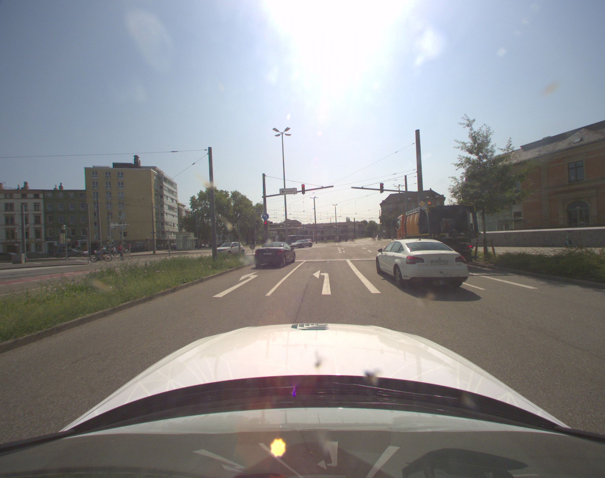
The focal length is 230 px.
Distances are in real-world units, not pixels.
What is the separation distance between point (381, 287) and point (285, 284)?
3038 mm

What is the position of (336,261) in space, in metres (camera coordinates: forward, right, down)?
(14.87, 1.97, 1.57)

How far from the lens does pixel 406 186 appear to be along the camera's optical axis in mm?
33764

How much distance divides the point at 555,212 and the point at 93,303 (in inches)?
1738

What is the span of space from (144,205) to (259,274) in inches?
2696

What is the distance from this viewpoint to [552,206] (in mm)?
29408

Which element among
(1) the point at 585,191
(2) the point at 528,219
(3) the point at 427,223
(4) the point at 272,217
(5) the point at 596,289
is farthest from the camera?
(2) the point at 528,219

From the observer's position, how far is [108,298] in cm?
517

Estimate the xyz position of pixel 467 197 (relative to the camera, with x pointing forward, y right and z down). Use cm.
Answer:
(1189, 844, -207)

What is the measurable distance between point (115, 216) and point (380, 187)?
71.4m

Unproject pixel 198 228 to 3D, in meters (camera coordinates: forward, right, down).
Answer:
(69.51, -33.31, -2.82)

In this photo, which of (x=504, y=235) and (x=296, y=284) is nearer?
(x=296, y=284)

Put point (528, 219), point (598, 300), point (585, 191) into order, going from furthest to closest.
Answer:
point (528, 219), point (585, 191), point (598, 300)

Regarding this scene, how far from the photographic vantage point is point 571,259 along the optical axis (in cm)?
709

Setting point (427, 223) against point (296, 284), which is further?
point (427, 223)

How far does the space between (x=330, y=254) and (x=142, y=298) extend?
59.9 feet

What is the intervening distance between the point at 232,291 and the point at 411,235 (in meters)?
10.7

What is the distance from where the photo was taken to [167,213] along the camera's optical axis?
6989cm

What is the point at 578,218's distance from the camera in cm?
2748

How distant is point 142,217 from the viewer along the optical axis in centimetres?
6245

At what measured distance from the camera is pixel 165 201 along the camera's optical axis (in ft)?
227

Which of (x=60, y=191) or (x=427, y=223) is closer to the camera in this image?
(x=427, y=223)

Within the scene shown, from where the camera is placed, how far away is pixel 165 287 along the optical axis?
21.9 feet
